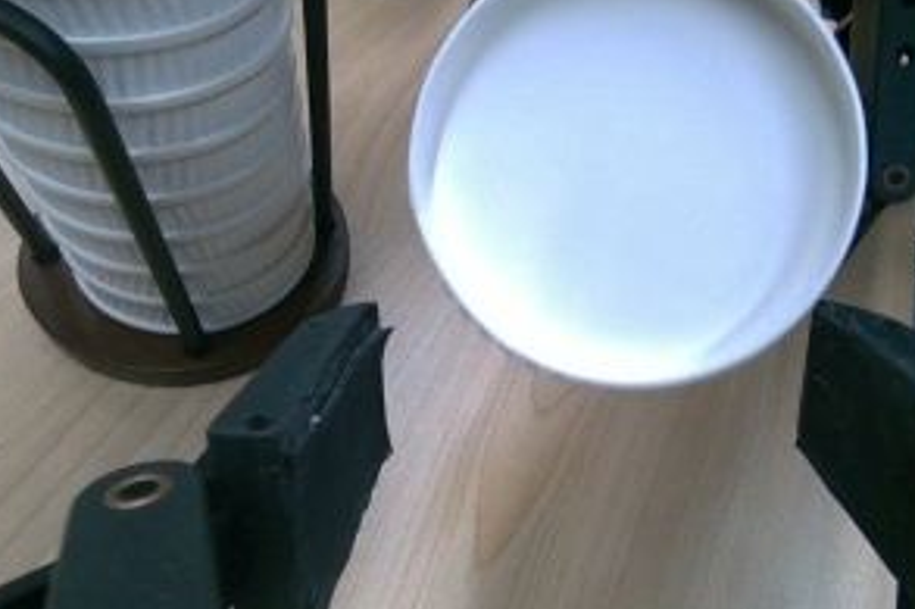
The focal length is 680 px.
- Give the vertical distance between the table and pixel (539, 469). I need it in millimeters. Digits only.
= 0
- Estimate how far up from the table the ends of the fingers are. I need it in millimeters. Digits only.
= 116
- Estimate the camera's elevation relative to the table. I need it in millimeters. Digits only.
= 209
